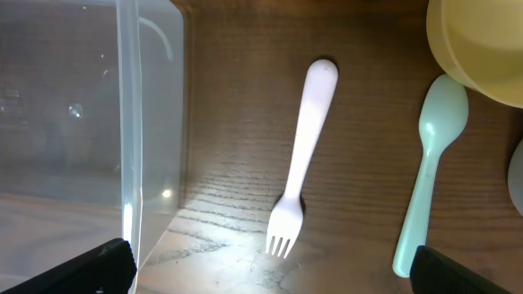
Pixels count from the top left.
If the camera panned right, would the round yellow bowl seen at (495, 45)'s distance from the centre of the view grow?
No
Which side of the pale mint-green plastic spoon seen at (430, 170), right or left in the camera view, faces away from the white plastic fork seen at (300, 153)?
Right
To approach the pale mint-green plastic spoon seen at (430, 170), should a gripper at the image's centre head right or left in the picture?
Right
